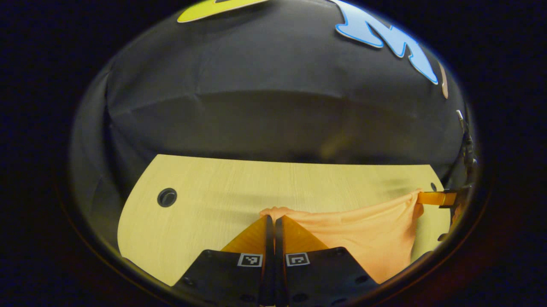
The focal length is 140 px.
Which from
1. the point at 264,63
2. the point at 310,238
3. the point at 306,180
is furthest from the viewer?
the point at 306,180

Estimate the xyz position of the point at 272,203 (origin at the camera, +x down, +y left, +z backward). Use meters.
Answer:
(0.111, 0.003, -0.264)

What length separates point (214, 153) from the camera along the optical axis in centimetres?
38.4

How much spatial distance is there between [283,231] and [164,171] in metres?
0.392

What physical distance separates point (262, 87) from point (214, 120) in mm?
157

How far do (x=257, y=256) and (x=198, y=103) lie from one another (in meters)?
0.371

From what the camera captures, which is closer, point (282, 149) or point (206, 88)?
point (206, 88)

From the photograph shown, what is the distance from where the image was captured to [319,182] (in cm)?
31.3

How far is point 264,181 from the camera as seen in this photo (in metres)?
0.313

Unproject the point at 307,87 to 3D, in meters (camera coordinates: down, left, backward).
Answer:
(-0.174, -0.077, -0.264)

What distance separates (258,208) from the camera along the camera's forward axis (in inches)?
9.99

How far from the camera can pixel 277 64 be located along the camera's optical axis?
23.1 cm

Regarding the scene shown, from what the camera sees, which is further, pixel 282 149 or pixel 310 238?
pixel 282 149

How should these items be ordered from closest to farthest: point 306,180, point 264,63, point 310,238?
1. point 310,238
2. point 264,63
3. point 306,180

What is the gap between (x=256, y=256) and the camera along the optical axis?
0.061 meters

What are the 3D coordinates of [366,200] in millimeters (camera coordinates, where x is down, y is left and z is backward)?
(125, -227, -263)

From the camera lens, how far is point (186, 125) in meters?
0.334

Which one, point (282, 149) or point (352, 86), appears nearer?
point (352, 86)

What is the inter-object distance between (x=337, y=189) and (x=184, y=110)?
18.39 inches

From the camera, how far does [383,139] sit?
316 millimetres

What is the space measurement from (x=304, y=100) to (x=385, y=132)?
27.0cm

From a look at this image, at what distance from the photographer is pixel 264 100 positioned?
0.289 meters

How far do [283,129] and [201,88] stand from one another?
0.788ft
